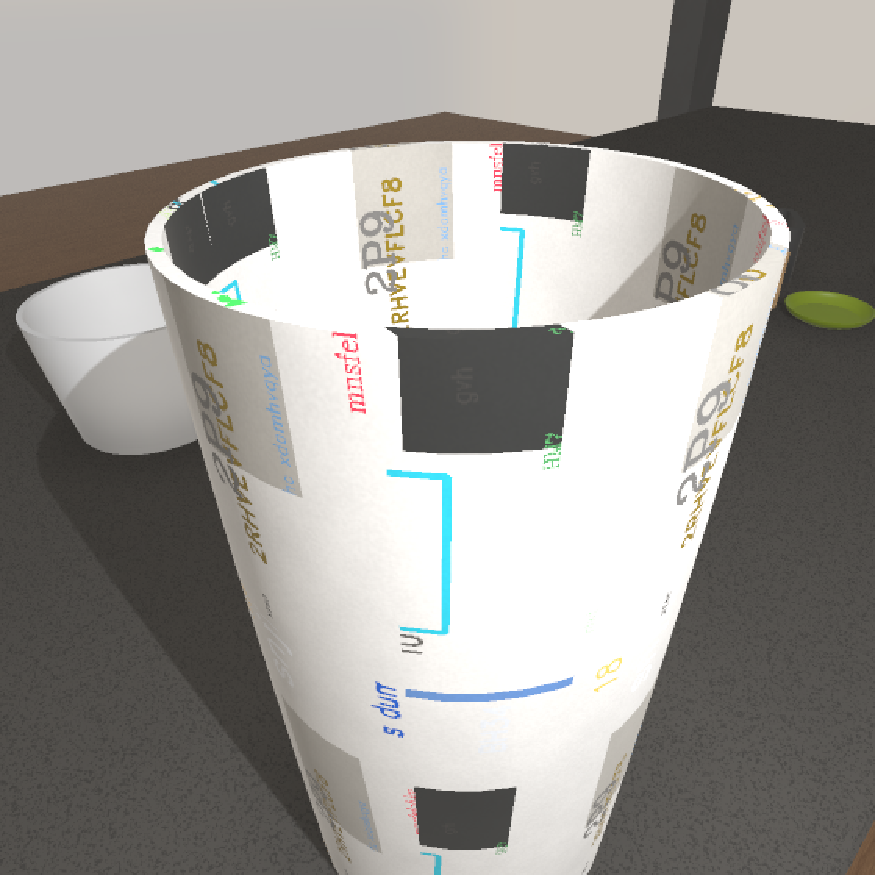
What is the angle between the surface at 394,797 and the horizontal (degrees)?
87
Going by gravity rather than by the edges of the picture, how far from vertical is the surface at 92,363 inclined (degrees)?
7
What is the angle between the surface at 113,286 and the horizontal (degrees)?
84
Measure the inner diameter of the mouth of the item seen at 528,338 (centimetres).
10.7
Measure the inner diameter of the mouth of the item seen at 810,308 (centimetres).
6.1
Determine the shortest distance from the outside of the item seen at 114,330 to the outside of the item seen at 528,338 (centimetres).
19.8
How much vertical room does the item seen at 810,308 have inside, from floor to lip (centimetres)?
0.7
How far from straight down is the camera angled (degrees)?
56
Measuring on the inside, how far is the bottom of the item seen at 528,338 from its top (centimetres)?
19.0
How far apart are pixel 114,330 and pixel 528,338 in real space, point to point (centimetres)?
43.3
